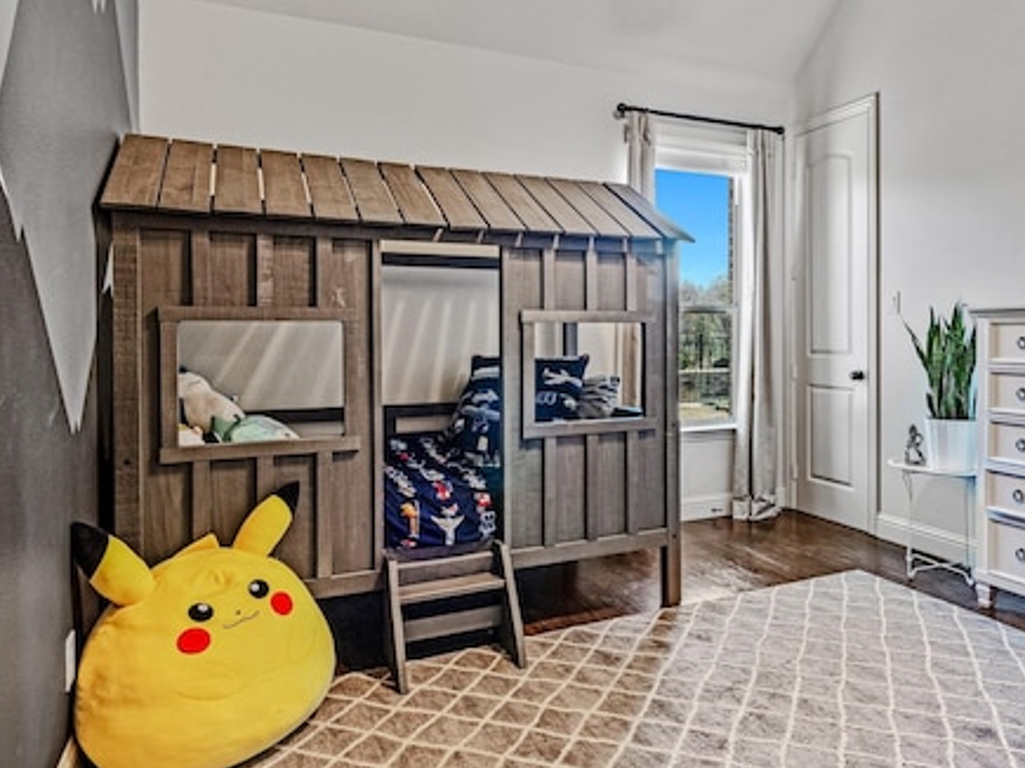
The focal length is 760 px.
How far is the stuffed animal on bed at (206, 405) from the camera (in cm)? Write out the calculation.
Endpoints: (177, 374), (236, 420)
Actual span ≈ 29.4 cm
Apparent span = √((236 − 177)² + (420 − 374)²) = 75 px
Depth = focal length × actual span ÷ apparent span = 760 × 29.4 ÷ 75 = 297.9 cm
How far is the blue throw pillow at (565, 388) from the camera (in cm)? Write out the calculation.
Endpoints: (561, 356), (561, 420)
Actual span ≈ 29.8 cm
Apparent span = 420 − 356 = 64 px
Depth = focal length × actual span ÷ apparent span = 760 × 29.8 ÷ 64 = 353.9 cm
